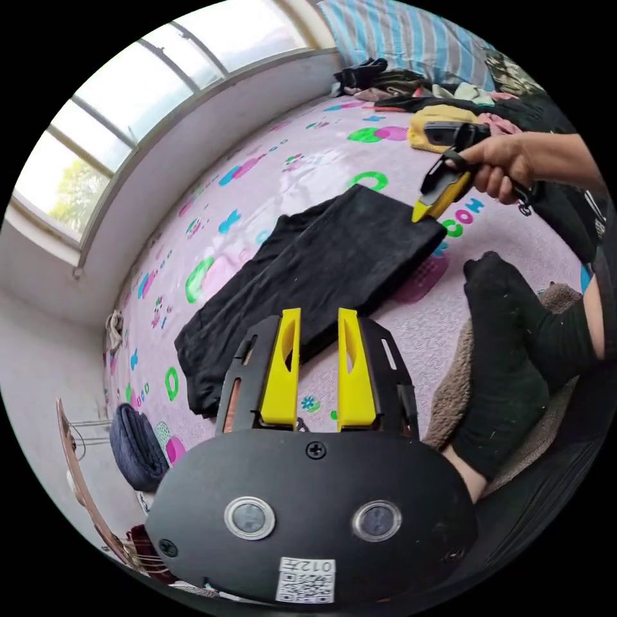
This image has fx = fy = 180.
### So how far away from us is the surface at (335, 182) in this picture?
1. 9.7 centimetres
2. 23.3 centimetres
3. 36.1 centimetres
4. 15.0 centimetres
3

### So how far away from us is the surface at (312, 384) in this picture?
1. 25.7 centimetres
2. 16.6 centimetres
1

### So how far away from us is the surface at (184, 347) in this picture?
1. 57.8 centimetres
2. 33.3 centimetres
2

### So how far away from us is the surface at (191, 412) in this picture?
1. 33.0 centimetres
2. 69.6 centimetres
1

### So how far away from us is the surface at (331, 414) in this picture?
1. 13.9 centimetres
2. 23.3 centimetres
2

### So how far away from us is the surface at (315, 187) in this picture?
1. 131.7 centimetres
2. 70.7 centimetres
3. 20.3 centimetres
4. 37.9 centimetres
4

